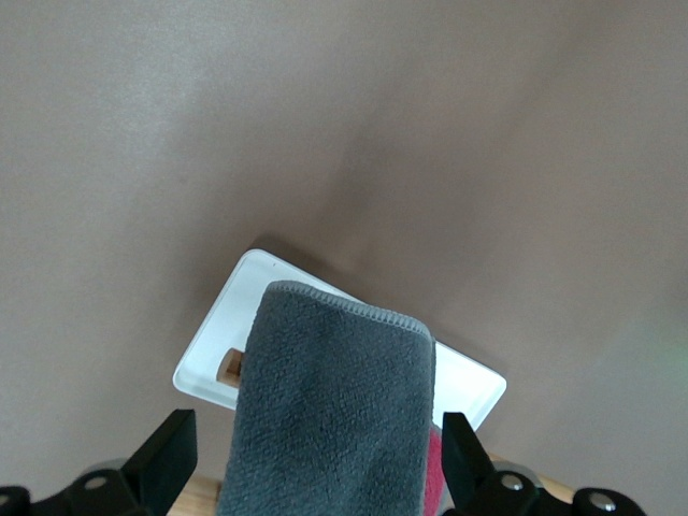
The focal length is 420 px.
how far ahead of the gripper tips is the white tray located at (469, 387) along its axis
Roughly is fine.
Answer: 167 millimeters
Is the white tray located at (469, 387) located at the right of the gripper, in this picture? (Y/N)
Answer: Y
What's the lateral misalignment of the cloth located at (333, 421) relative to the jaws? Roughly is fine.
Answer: right: 5 millimeters
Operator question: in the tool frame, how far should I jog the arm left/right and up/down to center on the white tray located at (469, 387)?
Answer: right: 108 millimeters, then down: 53 millimeters
